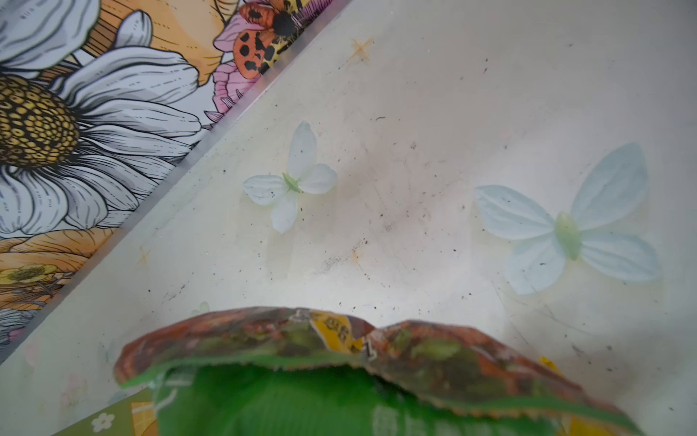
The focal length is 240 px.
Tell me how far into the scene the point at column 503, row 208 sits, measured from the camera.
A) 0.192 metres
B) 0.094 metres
A
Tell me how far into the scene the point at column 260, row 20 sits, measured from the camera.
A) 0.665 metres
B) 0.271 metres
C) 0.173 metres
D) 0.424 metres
B
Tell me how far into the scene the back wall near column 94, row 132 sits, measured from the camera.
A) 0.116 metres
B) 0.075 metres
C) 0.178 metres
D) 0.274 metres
D
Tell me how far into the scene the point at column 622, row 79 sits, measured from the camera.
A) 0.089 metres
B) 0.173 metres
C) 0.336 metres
B
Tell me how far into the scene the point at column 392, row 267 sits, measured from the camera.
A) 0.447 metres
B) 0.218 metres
B
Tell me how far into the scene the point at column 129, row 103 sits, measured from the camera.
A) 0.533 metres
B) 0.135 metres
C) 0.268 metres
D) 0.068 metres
C
